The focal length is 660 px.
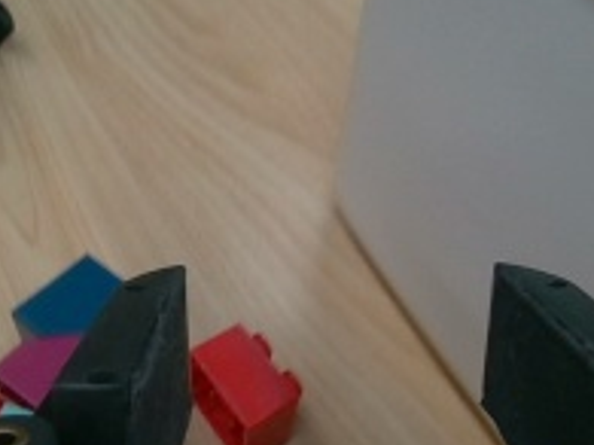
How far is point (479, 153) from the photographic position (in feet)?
0.58

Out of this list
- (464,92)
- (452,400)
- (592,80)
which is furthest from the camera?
(452,400)

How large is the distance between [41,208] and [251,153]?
94 mm

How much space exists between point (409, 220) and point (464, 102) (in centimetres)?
5.4

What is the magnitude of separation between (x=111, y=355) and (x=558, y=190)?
0.12 meters

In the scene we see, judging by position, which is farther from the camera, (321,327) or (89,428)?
(321,327)

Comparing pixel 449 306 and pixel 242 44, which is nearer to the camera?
pixel 449 306

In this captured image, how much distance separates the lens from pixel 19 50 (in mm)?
333

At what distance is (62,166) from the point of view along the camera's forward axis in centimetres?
28.2

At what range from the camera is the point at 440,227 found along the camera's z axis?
0.20 meters

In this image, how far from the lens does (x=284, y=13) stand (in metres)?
0.38

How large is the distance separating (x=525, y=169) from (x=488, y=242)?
0.094ft

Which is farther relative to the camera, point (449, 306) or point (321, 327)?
point (321, 327)

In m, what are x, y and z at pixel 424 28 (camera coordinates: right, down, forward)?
(0.034, -0.051, 0.182)

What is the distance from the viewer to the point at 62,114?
30.5 centimetres

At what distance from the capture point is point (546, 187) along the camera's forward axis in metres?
0.16

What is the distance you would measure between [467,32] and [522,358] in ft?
0.33

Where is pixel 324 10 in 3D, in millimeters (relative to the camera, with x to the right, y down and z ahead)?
(16, -121, 390)

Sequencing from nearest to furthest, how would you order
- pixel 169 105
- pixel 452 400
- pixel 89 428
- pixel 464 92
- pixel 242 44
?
1. pixel 89 428
2. pixel 464 92
3. pixel 452 400
4. pixel 169 105
5. pixel 242 44

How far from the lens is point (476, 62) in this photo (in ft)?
0.55

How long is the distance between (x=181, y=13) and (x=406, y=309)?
215mm

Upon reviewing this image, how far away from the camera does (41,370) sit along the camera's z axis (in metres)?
0.18

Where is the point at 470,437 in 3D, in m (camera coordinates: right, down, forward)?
(0.059, 0.073, 0.221)
